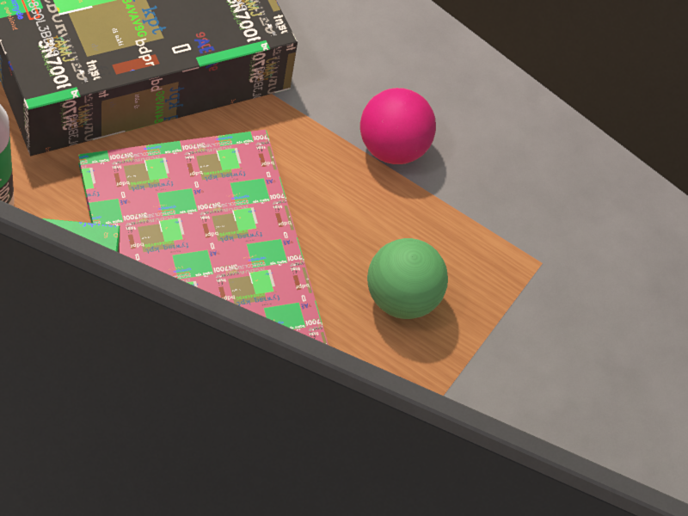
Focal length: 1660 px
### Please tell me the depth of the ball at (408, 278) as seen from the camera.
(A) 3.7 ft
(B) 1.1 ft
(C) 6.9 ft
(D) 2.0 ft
(A)

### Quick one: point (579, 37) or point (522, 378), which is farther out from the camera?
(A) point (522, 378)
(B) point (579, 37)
(B)

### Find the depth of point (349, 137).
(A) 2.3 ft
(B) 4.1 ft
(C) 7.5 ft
(B)

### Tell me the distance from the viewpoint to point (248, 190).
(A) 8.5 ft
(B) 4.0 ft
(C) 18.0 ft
(B)

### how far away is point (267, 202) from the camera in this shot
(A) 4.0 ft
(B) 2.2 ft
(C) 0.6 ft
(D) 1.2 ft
(A)

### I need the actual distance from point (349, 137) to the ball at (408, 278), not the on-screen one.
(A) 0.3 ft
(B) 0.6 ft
(B)

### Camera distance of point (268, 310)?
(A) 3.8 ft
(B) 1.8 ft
(A)

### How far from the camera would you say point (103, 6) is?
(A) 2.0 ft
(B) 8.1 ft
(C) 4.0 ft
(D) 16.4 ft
(C)

